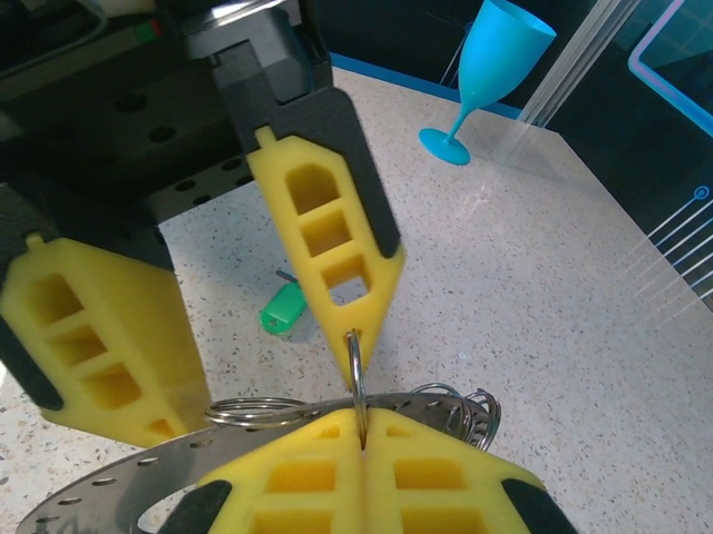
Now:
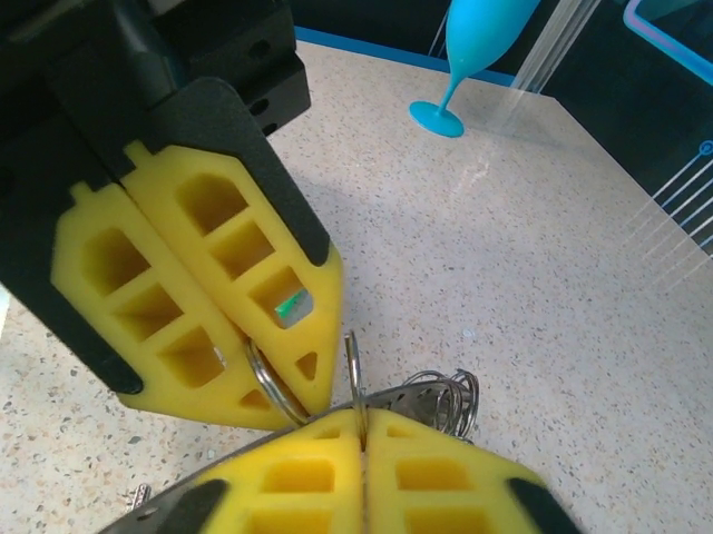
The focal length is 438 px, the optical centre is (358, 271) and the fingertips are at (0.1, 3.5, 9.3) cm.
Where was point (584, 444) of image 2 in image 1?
[568, 471]
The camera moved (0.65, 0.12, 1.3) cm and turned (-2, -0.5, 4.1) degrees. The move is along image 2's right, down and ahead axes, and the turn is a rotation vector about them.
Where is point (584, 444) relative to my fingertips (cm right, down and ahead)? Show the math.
In image 1: (568, 471)
Lens distortion: small
Without the rotation = (568, 471) rotated by (2, 0.5, -4.1) degrees = (583, 438)
Disparity in y = 438 − 444 = -6 px, too small to triangulate
Estimated depth ≈ 28.9 cm
Right of the camera ≈ 15.1 cm
Down from the camera ≈ 11.6 cm
Offset = (right, down, depth) − fingertips = (15.1, 11.6, 28.9) − (0.1, 3.5, 9.3) = (15.0, 8.1, 19.6) cm
Between the fingers? no
